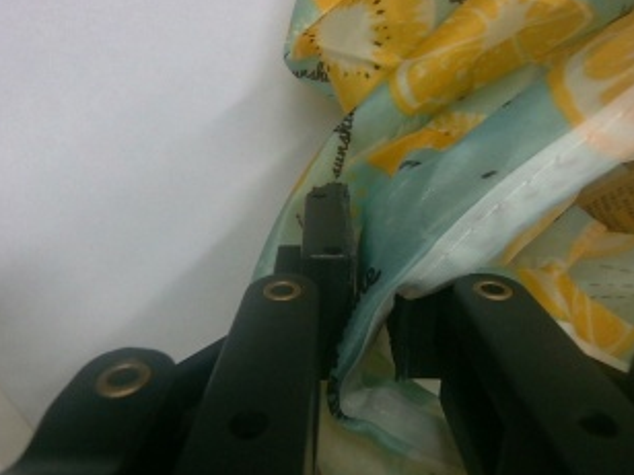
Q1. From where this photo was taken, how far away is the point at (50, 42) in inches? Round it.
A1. ~6 inches

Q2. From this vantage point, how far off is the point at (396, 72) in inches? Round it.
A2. ~5 inches

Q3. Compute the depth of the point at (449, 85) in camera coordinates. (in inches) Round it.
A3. ~5 inches

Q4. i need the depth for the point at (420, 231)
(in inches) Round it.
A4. ~3 inches

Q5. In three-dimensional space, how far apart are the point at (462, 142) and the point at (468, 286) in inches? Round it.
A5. ~1 inch

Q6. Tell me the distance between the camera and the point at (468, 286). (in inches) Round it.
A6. ~3 inches

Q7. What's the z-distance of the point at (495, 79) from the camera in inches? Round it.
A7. ~4 inches

